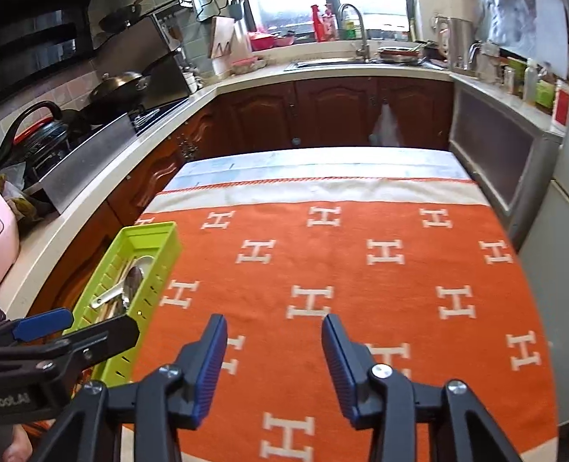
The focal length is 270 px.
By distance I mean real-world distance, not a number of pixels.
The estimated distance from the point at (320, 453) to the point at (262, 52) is 178.7 cm.
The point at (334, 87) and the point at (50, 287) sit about 119.1 cm from each other.
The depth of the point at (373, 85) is 98.1 cm.
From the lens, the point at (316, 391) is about 21.1 cm away.
